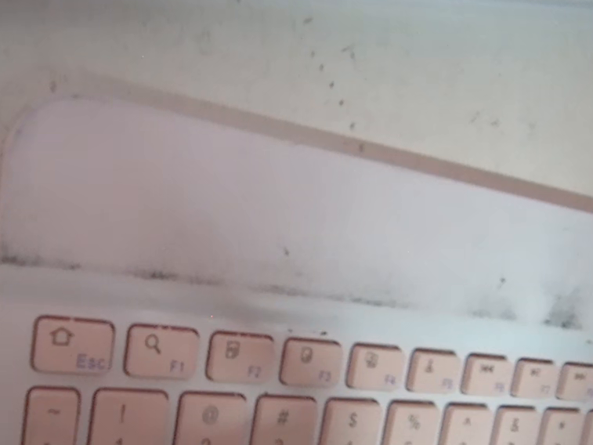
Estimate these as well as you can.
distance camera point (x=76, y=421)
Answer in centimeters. 9.0 centimeters
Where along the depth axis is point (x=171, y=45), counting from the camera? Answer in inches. 3.8 inches
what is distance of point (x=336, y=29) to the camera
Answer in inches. 4.5 inches
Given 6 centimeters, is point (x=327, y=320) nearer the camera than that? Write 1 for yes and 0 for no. 0
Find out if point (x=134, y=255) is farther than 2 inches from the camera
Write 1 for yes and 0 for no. 1
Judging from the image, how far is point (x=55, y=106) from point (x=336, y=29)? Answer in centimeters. 5.8 centimeters
